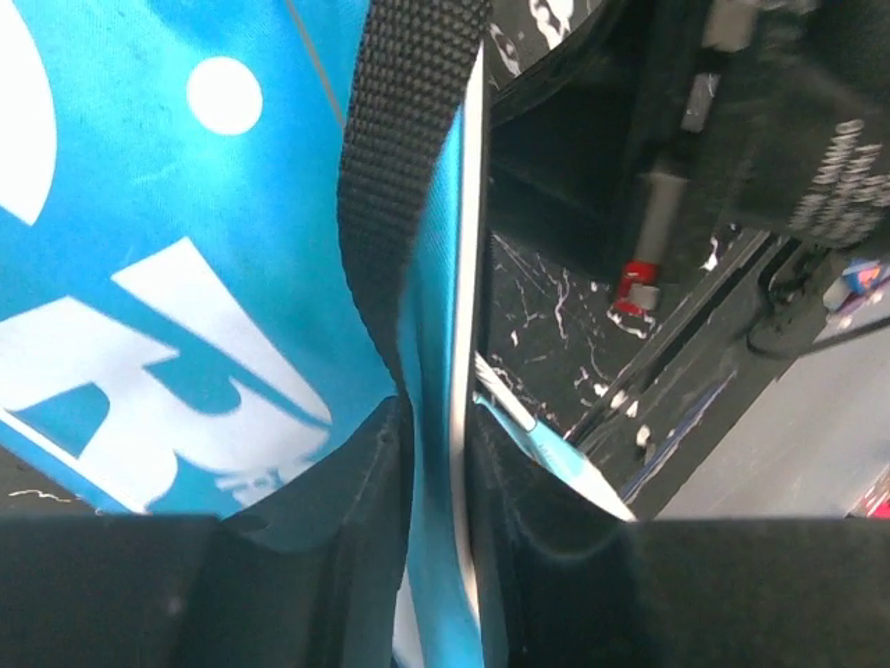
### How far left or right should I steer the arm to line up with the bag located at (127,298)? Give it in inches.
left 4.1 in

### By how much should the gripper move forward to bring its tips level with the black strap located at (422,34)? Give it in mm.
23 mm

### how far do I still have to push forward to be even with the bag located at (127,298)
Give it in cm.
5.8 cm

